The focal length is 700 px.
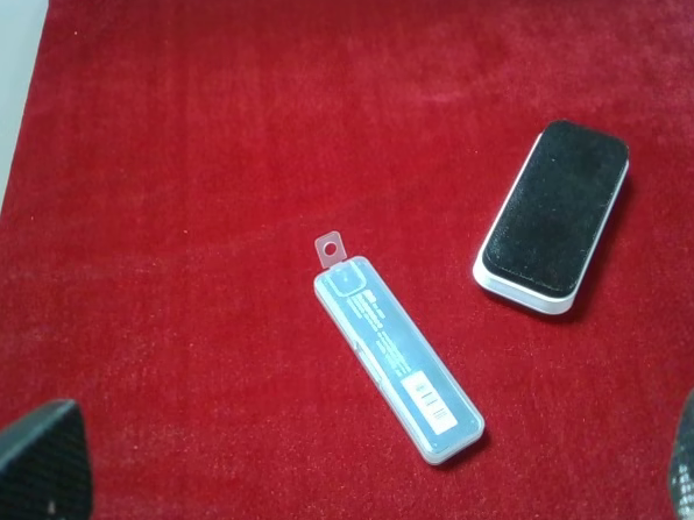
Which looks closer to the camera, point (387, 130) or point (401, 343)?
point (401, 343)

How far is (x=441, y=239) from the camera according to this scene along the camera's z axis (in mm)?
442

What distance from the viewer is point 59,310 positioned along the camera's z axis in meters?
0.421

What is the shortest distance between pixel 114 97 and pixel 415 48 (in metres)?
0.223

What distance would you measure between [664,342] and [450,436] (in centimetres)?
14.1

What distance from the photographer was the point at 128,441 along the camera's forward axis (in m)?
0.106

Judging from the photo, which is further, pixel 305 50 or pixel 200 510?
pixel 305 50

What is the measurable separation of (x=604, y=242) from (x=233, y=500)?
267 mm

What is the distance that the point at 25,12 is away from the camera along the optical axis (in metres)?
0.562

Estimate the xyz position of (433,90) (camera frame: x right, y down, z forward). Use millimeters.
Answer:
(63, -123, 512)

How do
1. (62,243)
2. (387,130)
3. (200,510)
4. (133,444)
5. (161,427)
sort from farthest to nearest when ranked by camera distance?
(387,130) > (62,243) > (161,427) > (200,510) > (133,444)

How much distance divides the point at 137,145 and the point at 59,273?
4.21 inches

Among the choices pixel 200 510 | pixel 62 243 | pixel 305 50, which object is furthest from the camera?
pixel 305 50

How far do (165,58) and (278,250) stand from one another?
196 millimetres

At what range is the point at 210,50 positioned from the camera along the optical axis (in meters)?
0.540

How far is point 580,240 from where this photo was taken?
1.318ft

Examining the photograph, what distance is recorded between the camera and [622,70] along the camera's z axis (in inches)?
20.46

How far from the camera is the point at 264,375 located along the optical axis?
395 mm

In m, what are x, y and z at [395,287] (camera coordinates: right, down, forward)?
(0.029, 0.017, 0.423)

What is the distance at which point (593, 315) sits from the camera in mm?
410

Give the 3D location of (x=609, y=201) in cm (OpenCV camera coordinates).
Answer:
(15.5, -3.4, 41.7)

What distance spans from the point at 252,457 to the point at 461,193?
213mm
